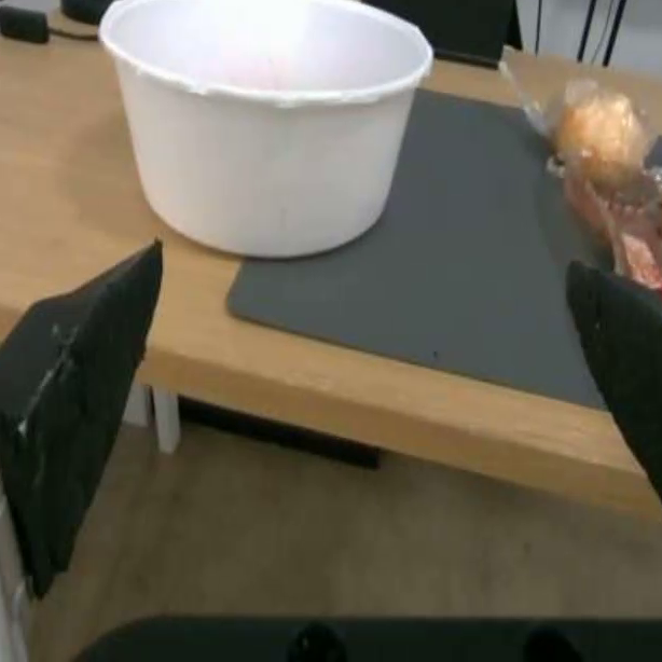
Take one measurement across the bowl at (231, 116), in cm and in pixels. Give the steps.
True span ≈ 18.4 cm
Edges: (123, 102), (402, 140)
Apparent span = √((402 - 123)² + (140 - 102)²) = 282 px
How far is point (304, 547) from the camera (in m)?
1.092
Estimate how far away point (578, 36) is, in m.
2.770
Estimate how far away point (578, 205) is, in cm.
43.1
